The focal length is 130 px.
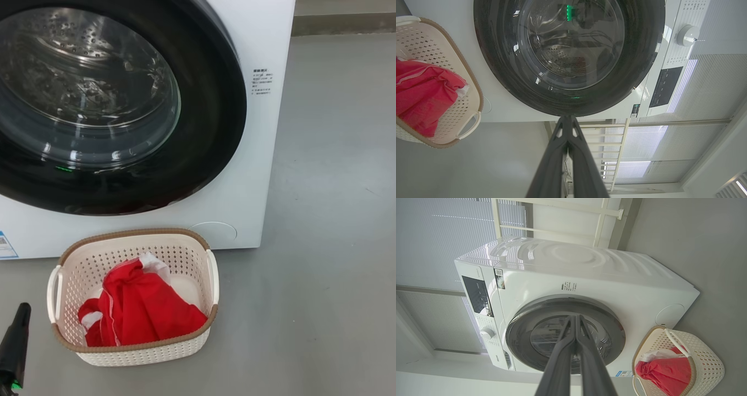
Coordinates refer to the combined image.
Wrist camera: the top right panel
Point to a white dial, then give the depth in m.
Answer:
(688, 35), 0.356 m

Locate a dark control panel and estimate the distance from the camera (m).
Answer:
(663, 86), 0.458 m

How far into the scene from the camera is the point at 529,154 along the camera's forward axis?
1143 millimetres

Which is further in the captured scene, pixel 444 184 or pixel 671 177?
pixel 671 177

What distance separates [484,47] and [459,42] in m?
0.101

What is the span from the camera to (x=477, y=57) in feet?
1.349

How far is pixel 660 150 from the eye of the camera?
2.006 m

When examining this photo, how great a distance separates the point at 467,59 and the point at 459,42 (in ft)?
0.171

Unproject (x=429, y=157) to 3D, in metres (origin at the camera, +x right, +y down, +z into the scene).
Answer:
(-0.436, 0.187, 0.381)

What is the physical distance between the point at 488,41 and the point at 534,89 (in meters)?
0.183

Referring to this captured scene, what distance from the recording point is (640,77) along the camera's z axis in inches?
15.17

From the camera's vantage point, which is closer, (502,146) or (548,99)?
(548,99)

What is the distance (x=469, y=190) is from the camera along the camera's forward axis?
523 mm

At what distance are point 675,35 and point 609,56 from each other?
0.619 feet

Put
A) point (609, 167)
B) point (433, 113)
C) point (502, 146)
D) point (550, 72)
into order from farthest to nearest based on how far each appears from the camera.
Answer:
1. point (609, 167)
2. point (502, 146)
3. point (550, 72)
4. point (433, 113)

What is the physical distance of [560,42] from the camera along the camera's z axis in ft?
1.390

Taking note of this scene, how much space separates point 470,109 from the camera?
425 millimetres

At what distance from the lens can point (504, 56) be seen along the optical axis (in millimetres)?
377

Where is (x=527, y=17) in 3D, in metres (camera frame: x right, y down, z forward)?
(-0.125, -0.222, 0.373)
